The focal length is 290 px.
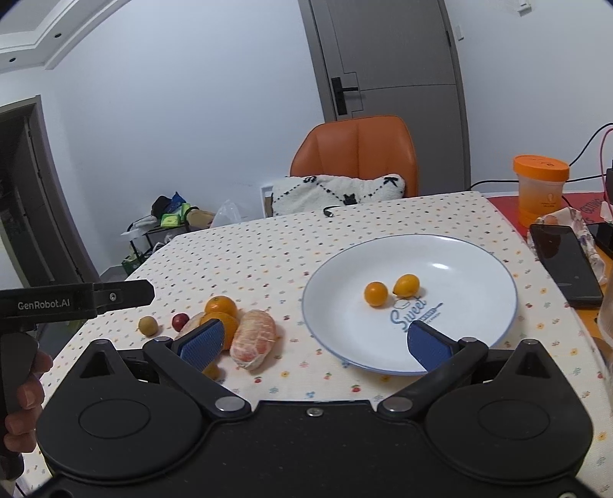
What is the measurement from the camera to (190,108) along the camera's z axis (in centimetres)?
163.1

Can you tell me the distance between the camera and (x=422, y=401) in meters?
0.057

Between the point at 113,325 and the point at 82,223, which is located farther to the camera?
the point at 82,223

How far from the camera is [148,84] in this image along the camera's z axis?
1.538 meters

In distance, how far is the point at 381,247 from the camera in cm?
34.1

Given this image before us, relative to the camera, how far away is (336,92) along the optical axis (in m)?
1.509

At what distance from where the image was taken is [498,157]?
1.183 metres

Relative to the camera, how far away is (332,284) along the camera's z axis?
0.309m

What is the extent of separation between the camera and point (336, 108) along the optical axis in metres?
1.560

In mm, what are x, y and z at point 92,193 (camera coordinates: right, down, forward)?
(-2039, -552, 2002)

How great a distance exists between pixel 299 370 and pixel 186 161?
195.8cm

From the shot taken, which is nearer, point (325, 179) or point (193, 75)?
point (325, 179)

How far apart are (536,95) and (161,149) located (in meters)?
2.237

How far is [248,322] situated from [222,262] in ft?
0.717

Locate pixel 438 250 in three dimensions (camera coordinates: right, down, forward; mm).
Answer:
(145, -3, 315)

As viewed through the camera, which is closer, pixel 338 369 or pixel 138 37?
pixel 338 369

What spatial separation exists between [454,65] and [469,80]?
0.545 feet

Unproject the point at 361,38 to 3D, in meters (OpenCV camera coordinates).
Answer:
(0.276, -1.266, 1.322)

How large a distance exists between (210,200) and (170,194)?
0.354 m

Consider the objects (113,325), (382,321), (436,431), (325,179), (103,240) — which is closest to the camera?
(436,431)

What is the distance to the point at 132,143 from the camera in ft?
5.796

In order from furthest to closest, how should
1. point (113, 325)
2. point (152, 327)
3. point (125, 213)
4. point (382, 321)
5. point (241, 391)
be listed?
1. point (125, 213)
2. point (113, 325)
3. point (152, 327)
4. point (382, 321)
5. point (241, 391)

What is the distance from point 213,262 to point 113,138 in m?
2.140
